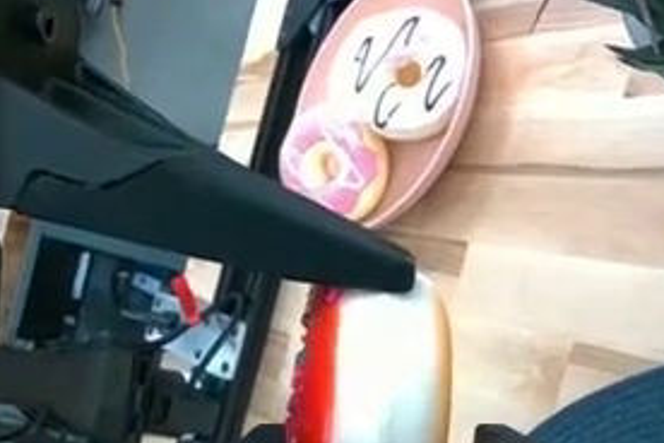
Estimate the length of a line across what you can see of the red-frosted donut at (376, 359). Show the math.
Physical size ~ 2.1 cm
Edge pixels: (287, 424), (445, 433)
Size in pixels = sqrt((445 - 287)**2 + (433 - 424)**2) = 158 px
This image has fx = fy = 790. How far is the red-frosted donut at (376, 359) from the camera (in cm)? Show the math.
Distance from the camera = focal length * physical size / size in pixels = 790 * 2.1 / 158 = 10.5 cm
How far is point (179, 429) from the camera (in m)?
0.643
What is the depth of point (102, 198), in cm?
10.3
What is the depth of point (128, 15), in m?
3.858
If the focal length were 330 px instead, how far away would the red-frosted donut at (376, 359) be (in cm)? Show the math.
Distance from the camera = focal length * physical size / size in pixels = 330 * 2.1 / 158 = 4.4 cm
